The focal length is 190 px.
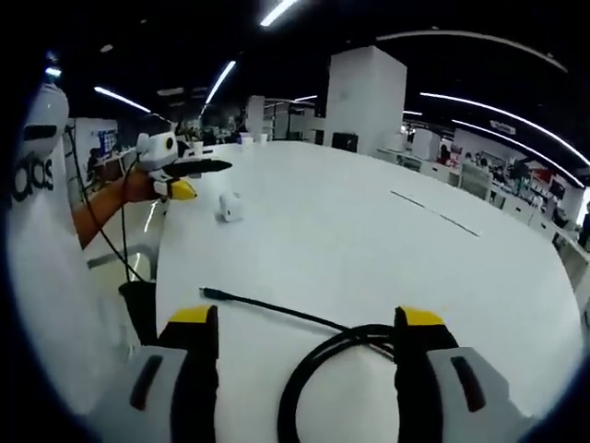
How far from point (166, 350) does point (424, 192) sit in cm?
74.9

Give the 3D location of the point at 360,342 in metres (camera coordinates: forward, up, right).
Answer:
(0.134, -0.095, 0.045)

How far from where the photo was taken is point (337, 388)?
10.3cm

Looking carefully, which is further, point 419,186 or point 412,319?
point 419,186

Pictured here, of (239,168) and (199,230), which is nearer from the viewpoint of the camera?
(199,230)

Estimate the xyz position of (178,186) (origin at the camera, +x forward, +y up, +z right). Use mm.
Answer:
(246, 60, -192)

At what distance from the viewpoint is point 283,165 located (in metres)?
0.746

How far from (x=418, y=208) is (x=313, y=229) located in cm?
31.5

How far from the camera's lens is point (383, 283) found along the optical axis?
8.14 inches

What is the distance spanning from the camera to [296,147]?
1471 millimetres

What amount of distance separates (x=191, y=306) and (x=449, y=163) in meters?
3.175

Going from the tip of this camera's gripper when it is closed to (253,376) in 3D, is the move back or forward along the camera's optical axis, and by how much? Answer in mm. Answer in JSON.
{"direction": "back", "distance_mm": 20}

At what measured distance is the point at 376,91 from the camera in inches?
97.05

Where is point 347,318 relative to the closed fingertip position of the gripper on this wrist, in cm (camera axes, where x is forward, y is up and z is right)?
(3.6, -3.0, 2.7)

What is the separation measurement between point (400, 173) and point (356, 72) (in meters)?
2.892

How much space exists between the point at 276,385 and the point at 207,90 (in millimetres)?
6943

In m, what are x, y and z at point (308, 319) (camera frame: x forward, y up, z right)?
(0.155, -0.081, 0.003)

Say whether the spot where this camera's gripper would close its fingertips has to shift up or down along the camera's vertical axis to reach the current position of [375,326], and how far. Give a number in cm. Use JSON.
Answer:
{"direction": "down", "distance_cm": 3.2}

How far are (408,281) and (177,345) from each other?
0.774 ft

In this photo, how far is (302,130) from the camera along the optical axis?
6638 mm

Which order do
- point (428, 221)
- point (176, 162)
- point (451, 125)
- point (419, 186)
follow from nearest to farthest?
point (176, 162), point (428, 221), point (419, 186), point (451, 125)

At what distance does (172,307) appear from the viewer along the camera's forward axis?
5.83 inches

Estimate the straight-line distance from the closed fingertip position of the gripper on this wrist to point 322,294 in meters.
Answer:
0.064

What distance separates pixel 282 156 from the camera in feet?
3.237

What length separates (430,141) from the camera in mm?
1930

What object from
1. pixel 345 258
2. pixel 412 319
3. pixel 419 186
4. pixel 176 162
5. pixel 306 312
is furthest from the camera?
pixel 419 186

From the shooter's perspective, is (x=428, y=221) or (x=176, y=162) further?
(x=428, y=221)
